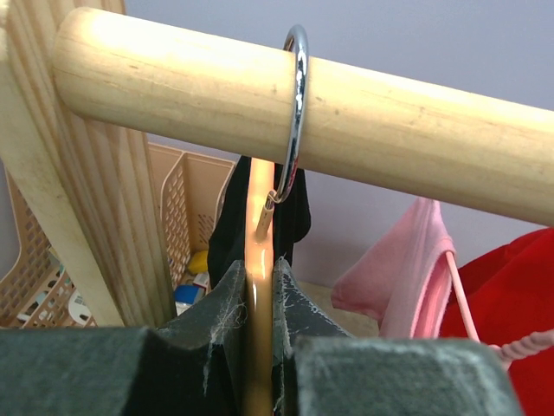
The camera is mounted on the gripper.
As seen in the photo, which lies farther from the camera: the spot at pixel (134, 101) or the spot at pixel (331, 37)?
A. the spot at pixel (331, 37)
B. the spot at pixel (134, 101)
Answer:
A
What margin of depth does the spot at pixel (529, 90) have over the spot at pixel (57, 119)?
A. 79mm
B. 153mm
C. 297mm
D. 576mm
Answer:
C
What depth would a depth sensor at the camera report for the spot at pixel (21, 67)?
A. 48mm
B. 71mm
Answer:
B
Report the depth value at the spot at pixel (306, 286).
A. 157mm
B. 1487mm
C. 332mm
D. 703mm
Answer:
D
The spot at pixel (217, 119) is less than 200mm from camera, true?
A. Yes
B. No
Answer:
A
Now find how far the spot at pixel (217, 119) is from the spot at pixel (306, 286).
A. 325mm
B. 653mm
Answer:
B
